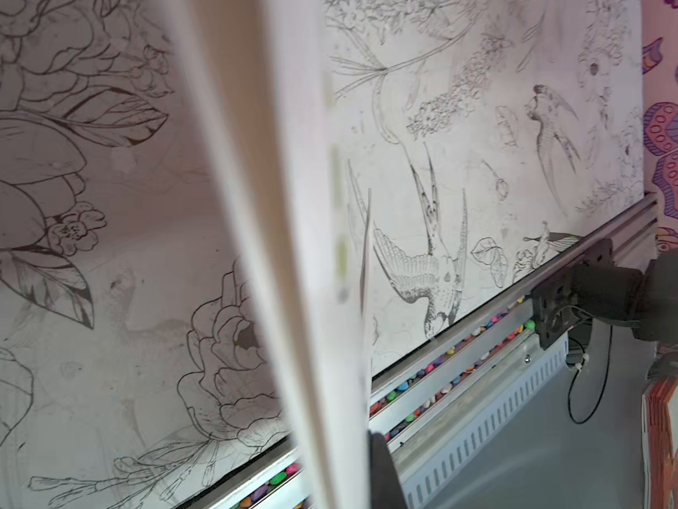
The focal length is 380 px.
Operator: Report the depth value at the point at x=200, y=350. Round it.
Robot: Looks like 22 cm.
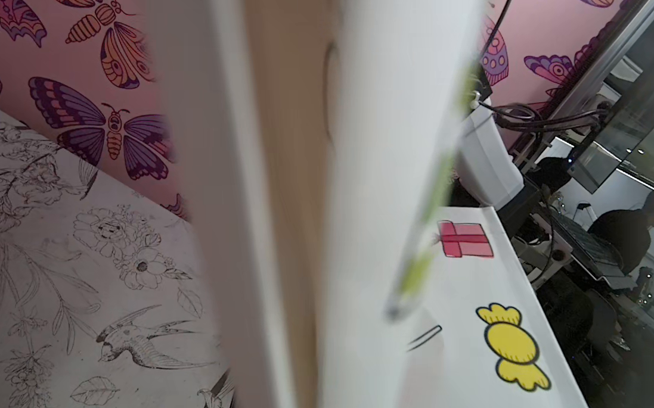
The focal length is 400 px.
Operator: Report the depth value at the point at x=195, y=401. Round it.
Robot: Looks like 50 cm.
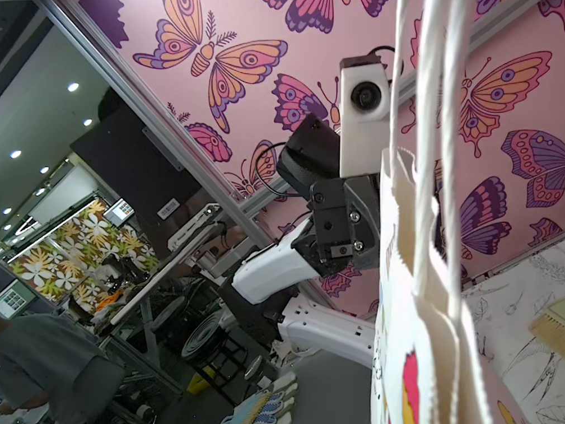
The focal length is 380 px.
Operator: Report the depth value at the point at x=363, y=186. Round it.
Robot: Looks like 27 cm.
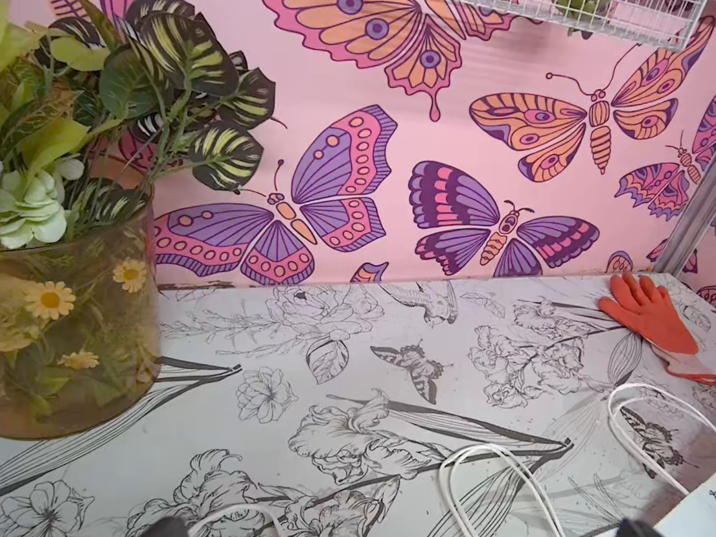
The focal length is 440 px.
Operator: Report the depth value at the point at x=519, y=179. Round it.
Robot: Looks like 61 cm.
